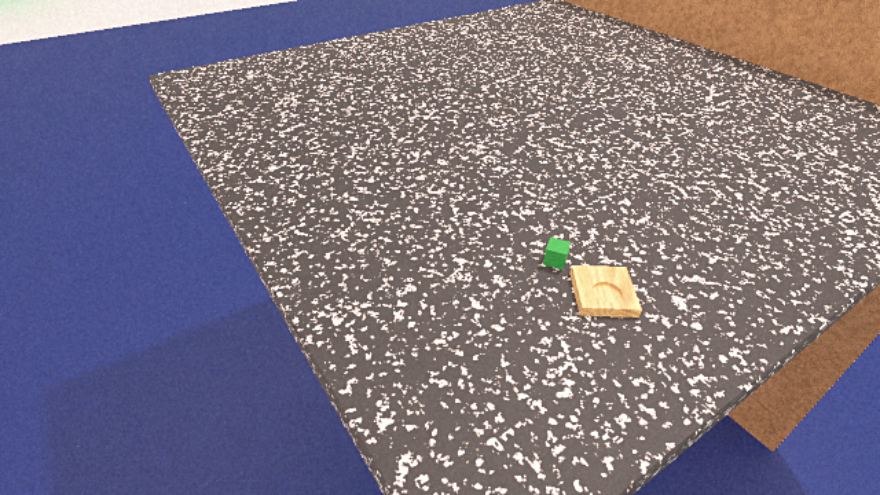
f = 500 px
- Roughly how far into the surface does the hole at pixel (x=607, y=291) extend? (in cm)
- 0.4 cm
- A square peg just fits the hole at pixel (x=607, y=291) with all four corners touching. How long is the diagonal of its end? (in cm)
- 2.9 cm
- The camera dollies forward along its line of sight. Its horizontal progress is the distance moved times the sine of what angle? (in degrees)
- 50°
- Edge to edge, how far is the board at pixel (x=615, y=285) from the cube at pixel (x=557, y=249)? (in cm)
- 0.8 cm
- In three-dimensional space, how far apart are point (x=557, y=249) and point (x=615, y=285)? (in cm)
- 6.9 cm
